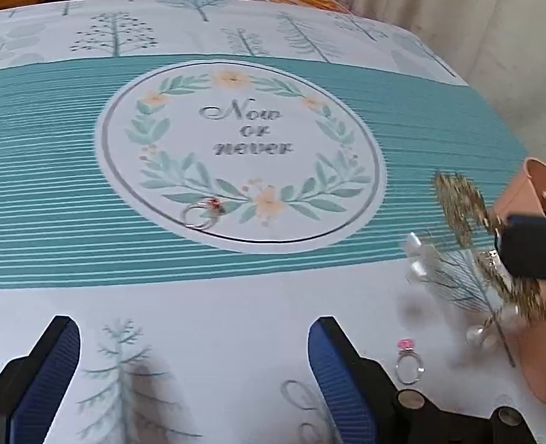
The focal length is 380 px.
What's the range from the camera to pixel [168, 217]? In cm, please.
Approximately 19.1 cm.

Report the point-to-point distance between pixel [366, 72] and pixel [488, 346]. In cm, please.
Approximately 29.0 cm.

Which object, pixel [366, 72] or pixel [33, 226], has more distance to the camera?
Pixel [366, 72].

